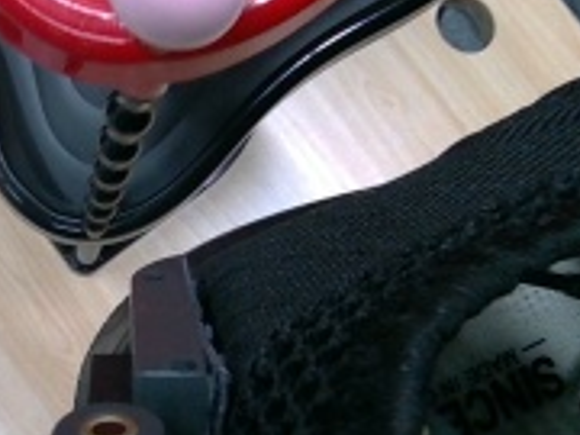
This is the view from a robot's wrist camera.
range to the point at column 204, row 43	154mm
camera-nearest of the point at column 433, row 69 and the point at column 59, row 53	the point at column 59, row 53
the point at column 294, row 82 / the point at column 578, row 53 distance	342mm
more distant: the point at column 294, row 82 or the point at column 149, row 246	the point at column 149, row 246
depth of the point at column 578, row 53	615mm
